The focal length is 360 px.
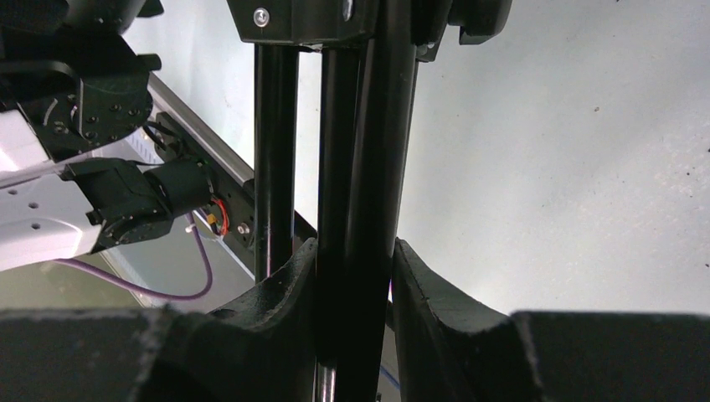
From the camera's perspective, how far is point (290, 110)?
116 mm

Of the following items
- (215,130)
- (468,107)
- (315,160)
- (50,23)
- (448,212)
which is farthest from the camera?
(215,130)

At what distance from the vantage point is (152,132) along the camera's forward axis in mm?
452

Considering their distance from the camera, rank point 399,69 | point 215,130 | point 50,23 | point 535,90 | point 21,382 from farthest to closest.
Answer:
point 215,130 > point 535,90 > point 50,23 > point 399,69 > point 21,382

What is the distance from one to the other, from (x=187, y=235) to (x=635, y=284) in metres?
0.535

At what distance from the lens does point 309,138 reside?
331 millimetres

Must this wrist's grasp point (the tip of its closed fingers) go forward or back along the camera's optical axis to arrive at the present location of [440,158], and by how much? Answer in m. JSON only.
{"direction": "forward", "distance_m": 0.114}

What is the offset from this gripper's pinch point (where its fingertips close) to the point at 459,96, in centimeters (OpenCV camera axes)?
(6.8, -8.8, 9.1)

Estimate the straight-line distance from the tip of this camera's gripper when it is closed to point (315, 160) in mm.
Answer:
201

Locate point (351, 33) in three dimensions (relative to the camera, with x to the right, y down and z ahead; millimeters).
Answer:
(-2, -39, 83)

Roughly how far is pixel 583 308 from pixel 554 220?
6.7 centimetres

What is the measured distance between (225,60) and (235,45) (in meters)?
0.024

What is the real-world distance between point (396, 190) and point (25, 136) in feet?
0.701

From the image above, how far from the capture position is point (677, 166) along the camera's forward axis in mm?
188

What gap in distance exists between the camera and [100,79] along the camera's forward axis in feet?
0.622

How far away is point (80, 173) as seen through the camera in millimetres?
326

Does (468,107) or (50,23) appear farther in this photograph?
(468,107)

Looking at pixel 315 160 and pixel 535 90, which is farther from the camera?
pixel 315 160

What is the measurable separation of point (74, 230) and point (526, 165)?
0.360 meters

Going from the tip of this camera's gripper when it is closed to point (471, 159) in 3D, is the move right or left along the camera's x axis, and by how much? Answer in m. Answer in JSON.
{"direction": "right", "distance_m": 0.080}

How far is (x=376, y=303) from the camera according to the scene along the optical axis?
0.108m

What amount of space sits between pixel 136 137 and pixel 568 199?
0.547 metres

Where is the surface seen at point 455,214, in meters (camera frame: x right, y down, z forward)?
(0.074, 0.009, 0.275)

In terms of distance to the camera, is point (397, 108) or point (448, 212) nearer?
point (397, 108)

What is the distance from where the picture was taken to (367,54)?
8.5cm

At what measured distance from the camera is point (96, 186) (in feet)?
1.084

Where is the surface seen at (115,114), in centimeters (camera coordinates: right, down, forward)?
(-14.4, -5.3, 21.2)
